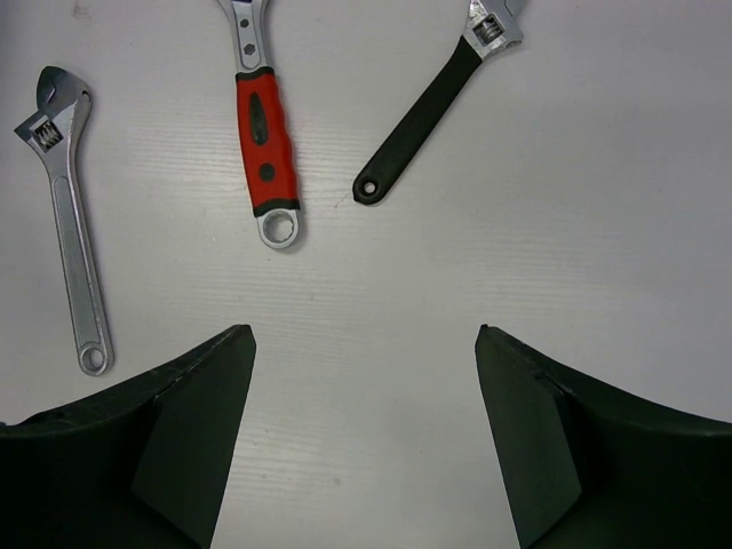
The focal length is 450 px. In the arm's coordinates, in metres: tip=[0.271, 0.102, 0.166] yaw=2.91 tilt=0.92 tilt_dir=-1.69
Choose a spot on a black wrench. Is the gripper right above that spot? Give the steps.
Black wrench: at (429, 109)
Spot straight below the gripper: (399, 316)
Gap right in the image ~ 0.023 m
Gap up in the image ~ 0.143 m
Image right, in the arm's axes = (cos(yaw), sin(yaw)) = (cos(2.91), sin(2.91)) = (-0.973, 0.230)
Image up, in the arm's axes = (-sin(yaw), cos(yaw)) = (-0.230, -0.973)
Move = gap right * image right + gap up * image up = 0.023 * (-0.973, 0.230) + 0.143 * (-0.230, -0.973) = (-0.055, -0.134) m
Target = tip + move = (0.271, 0.102) + (-0.055, -0.134) = (0.216, -0.032) m
Distance to move = sqrt((-0.055)**2 + (-0.134)**2) = 0.145 m
Lined up (within 0.02 m)? 0.145 >= 0.02, so no
